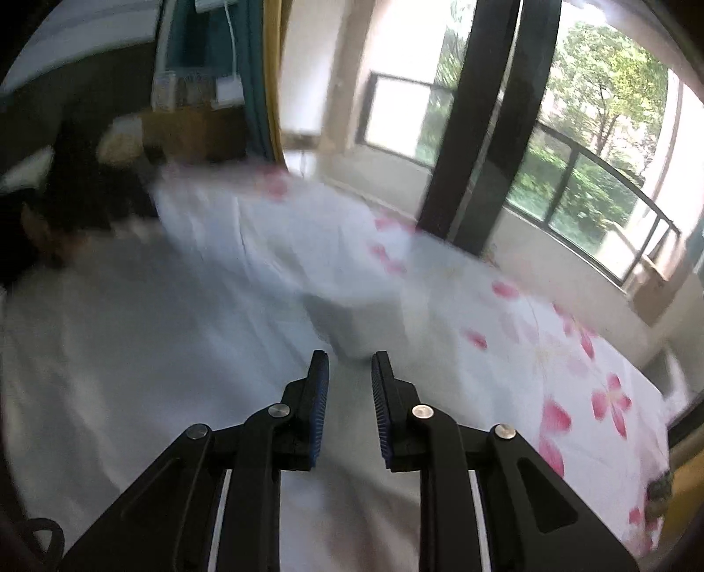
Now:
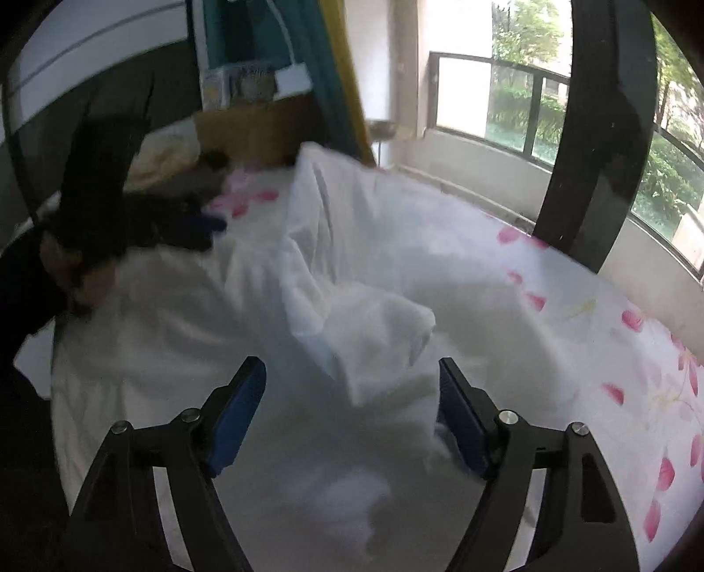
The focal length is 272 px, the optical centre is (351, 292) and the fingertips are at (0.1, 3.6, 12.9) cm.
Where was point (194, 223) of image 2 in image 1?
[146, 200]
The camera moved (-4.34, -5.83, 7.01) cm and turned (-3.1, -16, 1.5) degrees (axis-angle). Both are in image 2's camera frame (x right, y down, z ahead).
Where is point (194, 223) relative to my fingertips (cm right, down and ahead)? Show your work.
Match in image 1: (146, 200)
Lens distortion: too large to triangulate
Depth ≈ 19.7 cm
Right of the camera ≈ -13.2 cm
Down from the camera ≈ -5.8 cm
Offset = (right, down, depth) - fingertips = (-13.2, -5.8, 19.7) - (0.1, 3.6, 12.9) = (-13.3, -9.4, 6.8) cm
Between the fingers? no
